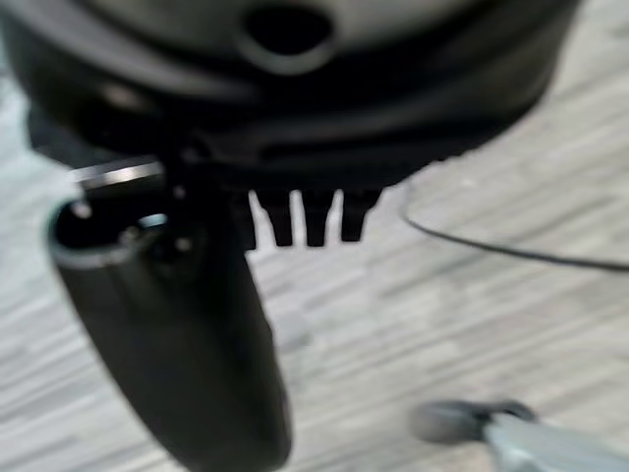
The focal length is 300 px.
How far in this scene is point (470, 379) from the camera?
1.770ft

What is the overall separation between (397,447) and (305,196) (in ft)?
1.966

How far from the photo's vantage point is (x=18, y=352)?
0.892 meters

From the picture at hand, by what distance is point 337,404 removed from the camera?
58.7 cm

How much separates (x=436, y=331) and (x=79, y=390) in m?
0.915

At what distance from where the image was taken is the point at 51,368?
0.834 metres

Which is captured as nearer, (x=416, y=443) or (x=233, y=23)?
(x=233, y=23)

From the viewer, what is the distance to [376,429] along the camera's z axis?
559 mm

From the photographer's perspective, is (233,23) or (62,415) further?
(62,415)

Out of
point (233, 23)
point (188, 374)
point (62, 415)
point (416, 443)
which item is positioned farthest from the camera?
point (62, 415)

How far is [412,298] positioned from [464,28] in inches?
23.62

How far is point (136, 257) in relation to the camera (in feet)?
0.165

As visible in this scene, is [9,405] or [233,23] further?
[9,405]

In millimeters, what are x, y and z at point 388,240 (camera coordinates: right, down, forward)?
(161, -12, 641)

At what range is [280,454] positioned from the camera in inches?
3.33

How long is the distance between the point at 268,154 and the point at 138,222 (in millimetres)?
29

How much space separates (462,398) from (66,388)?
98.5cm

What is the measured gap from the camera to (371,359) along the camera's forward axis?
1.935 feet

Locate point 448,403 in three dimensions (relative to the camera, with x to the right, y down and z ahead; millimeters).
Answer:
(244, 287, 540)

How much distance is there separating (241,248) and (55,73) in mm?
42

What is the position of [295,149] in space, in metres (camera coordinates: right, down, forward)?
(-0.004, -0.018, 0.056)

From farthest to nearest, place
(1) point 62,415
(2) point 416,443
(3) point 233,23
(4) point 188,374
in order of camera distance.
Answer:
(1) point 62,415
(2) point 416,443
(4) point 188,374
(3) point 233,23

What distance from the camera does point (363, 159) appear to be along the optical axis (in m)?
0.061
